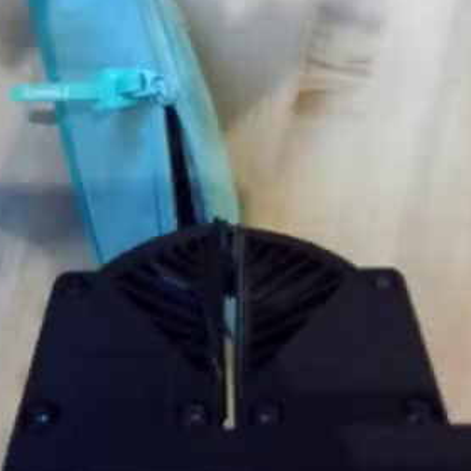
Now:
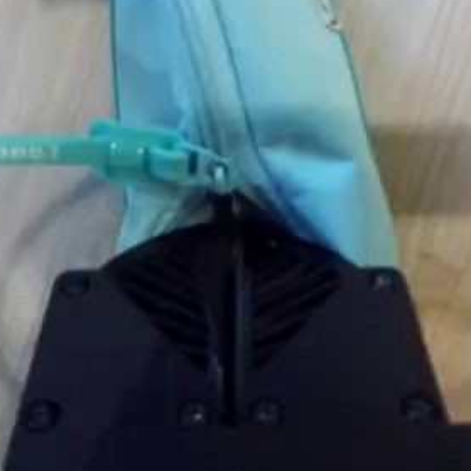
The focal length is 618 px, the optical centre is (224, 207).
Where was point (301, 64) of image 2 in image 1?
[182, 42]
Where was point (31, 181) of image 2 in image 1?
out of view
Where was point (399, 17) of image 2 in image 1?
[216, 25]
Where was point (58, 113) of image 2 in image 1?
out of view
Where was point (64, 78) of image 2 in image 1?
out of view
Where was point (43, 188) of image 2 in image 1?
out of view
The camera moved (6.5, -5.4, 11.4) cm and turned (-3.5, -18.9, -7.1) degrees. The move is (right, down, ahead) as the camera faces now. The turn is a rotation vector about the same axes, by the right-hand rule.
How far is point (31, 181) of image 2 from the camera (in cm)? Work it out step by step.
Match in image 1: out of view, so can't triangulate
Depth by eye ≈ 26.3 cm
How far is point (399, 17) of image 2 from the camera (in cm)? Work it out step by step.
Match in image 1: (216, 25)
Lens distortion: small
Corrected for the turn = (216, 25) rotated by (3.5, 18.9, 7.1) degrees = (456, -15)
Shift in x = 456 − 399 = 57 px
Pixels from centre = 456 − 224 = 232 px
Depth = (focal length × move right − pixels from centre × move ahead) / shift = (618 × 6.5 − 232 × 11.4) / 57 = (4017 − 2644.8) / 57 = 1372.2 / 57 = 24.1 cm
